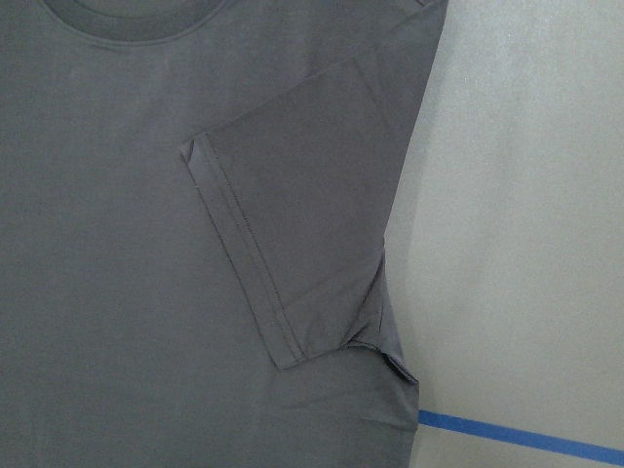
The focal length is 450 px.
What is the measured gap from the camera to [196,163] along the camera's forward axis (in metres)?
0.32

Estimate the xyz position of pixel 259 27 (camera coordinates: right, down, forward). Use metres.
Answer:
(-0.038, -0.144, 0.317)

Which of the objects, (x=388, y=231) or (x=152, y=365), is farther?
(x=152, y=365)

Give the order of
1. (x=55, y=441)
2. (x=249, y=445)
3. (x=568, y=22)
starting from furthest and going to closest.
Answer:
(x=55, y=441) → (x=249, y=445) → (x=568, y=22)

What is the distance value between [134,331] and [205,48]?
0.698ft

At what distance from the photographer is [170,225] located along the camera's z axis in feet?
1.08

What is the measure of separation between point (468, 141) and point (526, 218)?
0.06 m

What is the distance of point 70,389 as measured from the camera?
1.124 ft

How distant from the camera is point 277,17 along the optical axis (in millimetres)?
315

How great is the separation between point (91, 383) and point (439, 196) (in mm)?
290

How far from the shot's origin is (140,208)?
0.33 m

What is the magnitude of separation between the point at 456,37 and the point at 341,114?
0.294 ft

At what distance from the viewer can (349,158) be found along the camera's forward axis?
0.31 metres

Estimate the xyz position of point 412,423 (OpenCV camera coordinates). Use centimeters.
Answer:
(6.7, 12.8, 30.1)

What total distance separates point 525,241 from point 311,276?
14.2 cm

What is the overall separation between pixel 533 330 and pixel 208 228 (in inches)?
9.07

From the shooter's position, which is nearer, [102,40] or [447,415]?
[447,415]

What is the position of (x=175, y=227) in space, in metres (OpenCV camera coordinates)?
(-0.100, -0.004, 0.328)

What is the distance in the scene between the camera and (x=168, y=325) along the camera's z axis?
1.081ft

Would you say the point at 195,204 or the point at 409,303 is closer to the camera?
the point at 409,303

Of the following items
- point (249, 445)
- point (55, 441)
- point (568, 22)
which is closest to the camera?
point (568, 22)

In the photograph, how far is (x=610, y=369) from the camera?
11.18 inches

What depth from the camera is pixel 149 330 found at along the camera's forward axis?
332 mm
